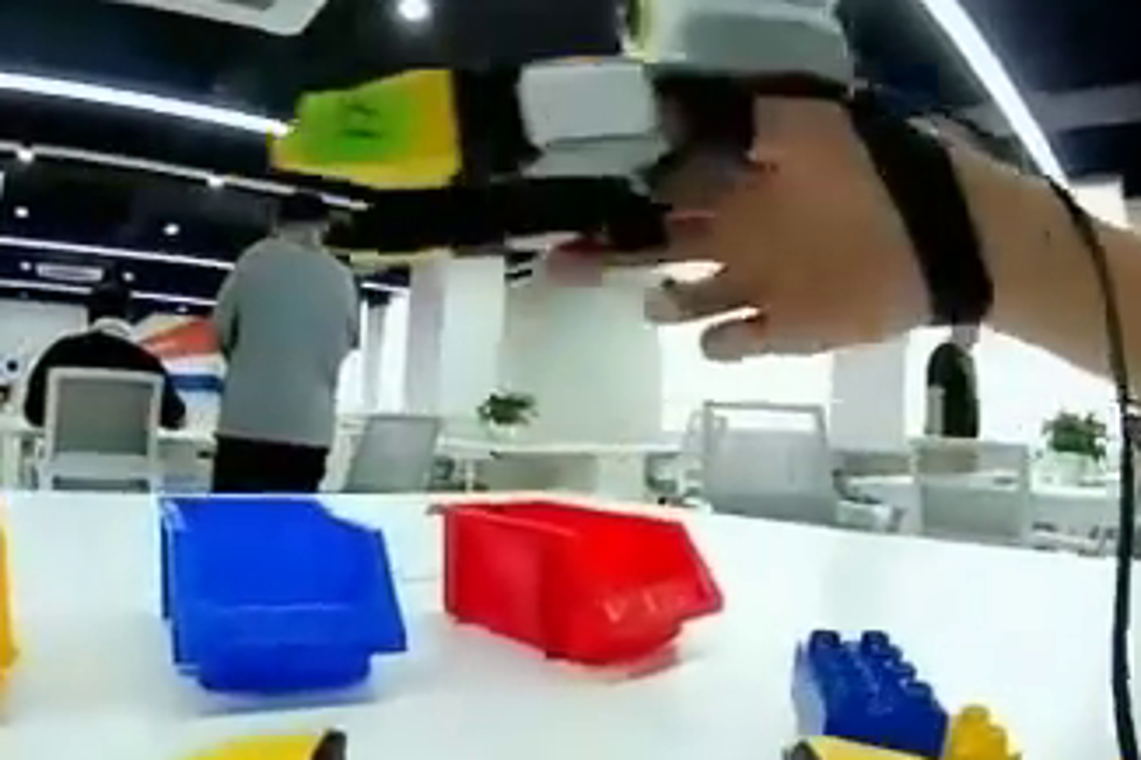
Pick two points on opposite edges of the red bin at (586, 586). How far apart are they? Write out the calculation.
True span ≈ 18.0 cm
Edge pixels: (446, 583), (712, 583)
Apparent span = 712 − 446 = 266 px
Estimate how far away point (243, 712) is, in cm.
30.2
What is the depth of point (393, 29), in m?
3.253
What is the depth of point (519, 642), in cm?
45.5
